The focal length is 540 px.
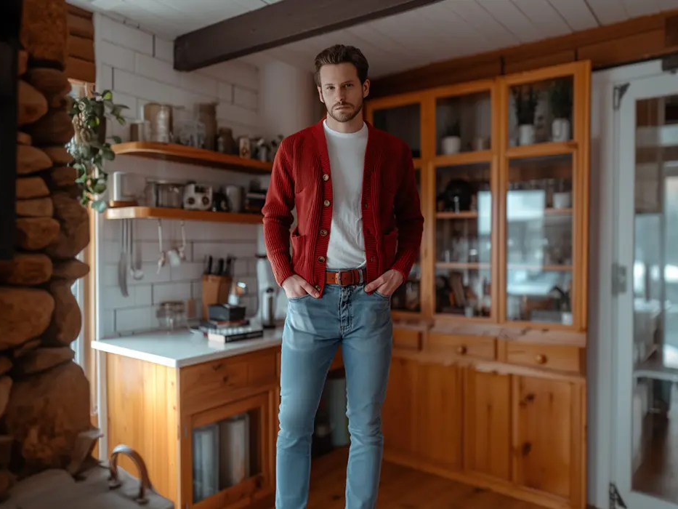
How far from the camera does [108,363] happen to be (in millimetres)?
2283

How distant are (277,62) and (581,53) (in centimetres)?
154

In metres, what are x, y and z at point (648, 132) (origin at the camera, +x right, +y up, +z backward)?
(1.36, 0.53, -2.37)

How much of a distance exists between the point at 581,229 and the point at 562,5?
3.13 ft

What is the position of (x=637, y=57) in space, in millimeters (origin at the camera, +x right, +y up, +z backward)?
(1324, 871, -2398)

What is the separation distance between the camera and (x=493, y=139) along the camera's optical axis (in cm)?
257

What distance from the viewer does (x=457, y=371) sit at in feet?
8.84

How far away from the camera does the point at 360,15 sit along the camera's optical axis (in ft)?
6.48

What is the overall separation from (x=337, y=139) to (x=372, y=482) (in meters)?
0.92

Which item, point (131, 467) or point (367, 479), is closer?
point (367, 479)

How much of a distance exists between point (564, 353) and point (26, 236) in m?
2.13

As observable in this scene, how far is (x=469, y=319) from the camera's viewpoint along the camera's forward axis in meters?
2.66

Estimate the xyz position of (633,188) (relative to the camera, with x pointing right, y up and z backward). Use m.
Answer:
(1.31, 0.29, -2.41)

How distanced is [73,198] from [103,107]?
65 cm

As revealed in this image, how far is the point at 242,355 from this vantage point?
2.21 metres

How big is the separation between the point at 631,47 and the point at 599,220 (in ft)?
2.59

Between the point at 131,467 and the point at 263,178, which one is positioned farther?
the point at 263,178

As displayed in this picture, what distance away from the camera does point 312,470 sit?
2.77 meters

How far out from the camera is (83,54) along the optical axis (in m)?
2.24

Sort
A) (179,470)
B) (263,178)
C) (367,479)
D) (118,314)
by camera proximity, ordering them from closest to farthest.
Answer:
1. (367,479)
2. (179,470)
3. (118,314)
4. (263,178)

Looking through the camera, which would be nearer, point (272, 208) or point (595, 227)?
point (272, 208)

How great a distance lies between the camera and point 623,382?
2.44 meters

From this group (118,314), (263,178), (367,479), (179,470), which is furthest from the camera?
(263,178)
